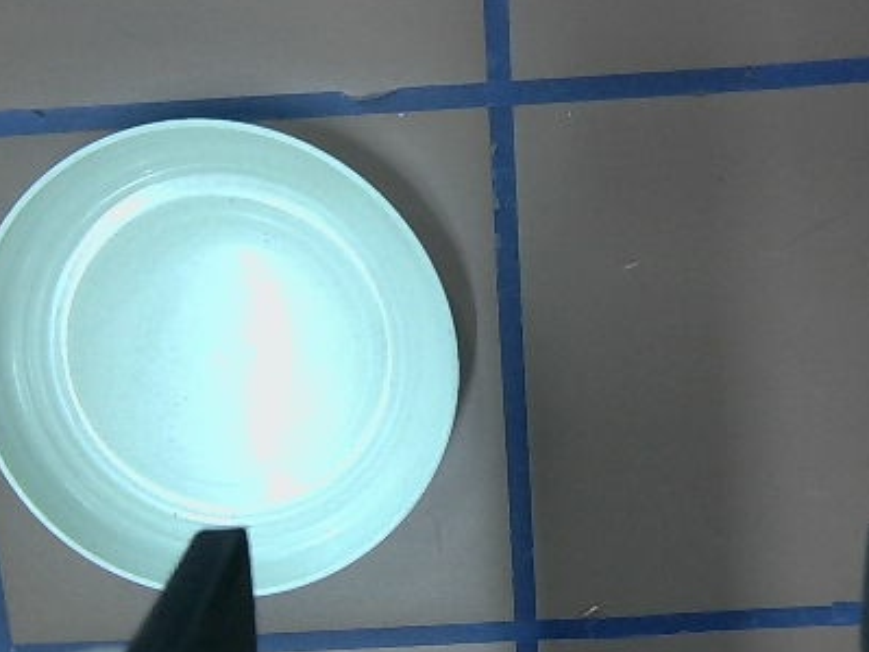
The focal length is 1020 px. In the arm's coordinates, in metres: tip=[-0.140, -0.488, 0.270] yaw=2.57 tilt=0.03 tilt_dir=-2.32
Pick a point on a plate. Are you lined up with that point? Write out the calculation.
Plate: pixel (212, 336)
Where the gripper would land: (522, 276)
Offset right in the picture ≈ -0.130 m
Offset up in the picture ≈ -0.023 m
Picture right, in the arm's axes = (cos(yaw), sin(yaw)) = (cos(2.57), sin(2.57)) = (-0.841, 0.541)
Picture up, in the arm's axes = (-sin(yaw), cos(yaw)) = (-0.541, -0.841)
Move = offset right × picture right + offset up × picture up = -0.130 × (-0.841, 0.541) + (-0.023) × (-0.541, -0.841) = (0.122, -0.051) m
New position = tip + move = (-0.140, -0.488) + (0.122, -0.051) = (-0.018, -0.539) m
Length of the move = √(0.122² + (-0.051)²) = 0.132 m
Lined up (within 0.02 m)? 0.132 ≥ 0.02, so no
